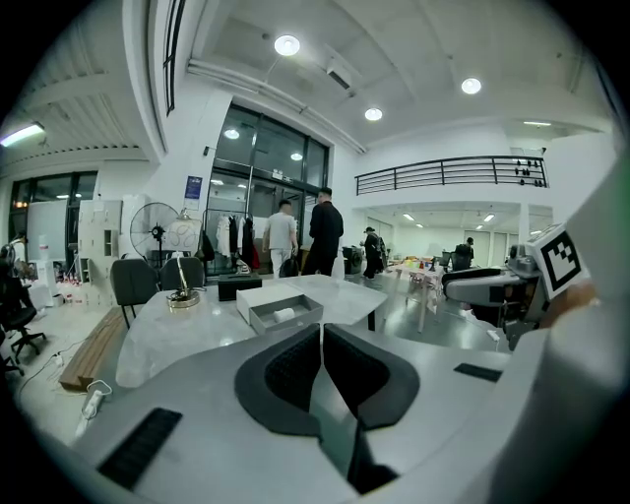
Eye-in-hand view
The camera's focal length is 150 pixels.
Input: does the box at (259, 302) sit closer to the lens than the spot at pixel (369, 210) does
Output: Yes.
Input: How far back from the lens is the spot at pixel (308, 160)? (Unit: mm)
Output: 4311 millimetres.
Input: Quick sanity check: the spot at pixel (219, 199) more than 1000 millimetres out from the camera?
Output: Yes.
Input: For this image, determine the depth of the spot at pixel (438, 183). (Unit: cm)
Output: 331.3 centimetres.
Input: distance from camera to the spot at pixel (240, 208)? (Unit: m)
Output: 3.179 metres.
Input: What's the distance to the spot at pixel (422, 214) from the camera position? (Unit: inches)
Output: 200.6 inches.
